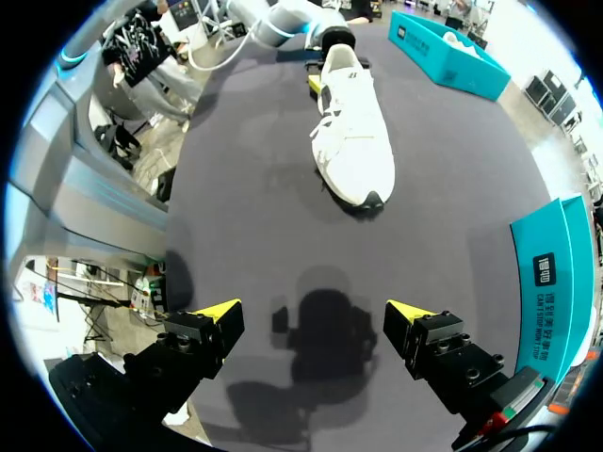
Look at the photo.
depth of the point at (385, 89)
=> 34.1 cm
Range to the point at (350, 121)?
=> 22.1 cm
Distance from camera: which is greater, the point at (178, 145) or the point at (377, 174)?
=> the point at (178, 145)
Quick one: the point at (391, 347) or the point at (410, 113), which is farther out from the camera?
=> the point at (410, 113)
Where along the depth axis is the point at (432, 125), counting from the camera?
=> 30.9 cm
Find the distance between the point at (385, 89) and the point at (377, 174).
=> 29.2 cm
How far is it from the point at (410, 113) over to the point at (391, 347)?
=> 42.0 cm
